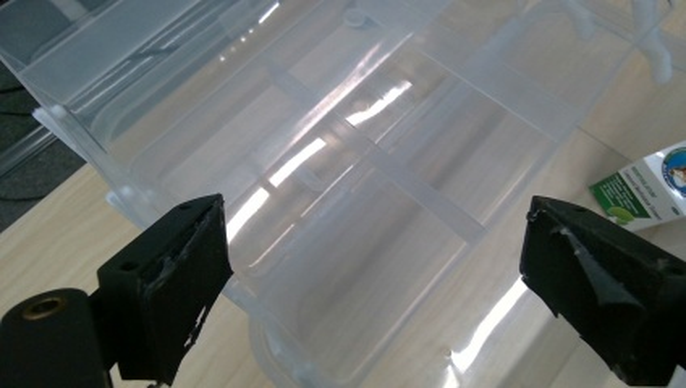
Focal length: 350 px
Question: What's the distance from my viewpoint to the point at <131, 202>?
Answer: Roughly 321 millimetres.

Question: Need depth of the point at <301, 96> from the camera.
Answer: Roughly 351 millimetres.

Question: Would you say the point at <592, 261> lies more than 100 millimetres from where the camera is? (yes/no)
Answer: No.

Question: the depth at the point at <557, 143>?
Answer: Roughly 320 millimetres.

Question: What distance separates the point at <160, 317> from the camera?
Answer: Roughly 66 millimetres.

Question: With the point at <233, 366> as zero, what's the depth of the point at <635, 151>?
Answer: Roughly 43 millimetres.

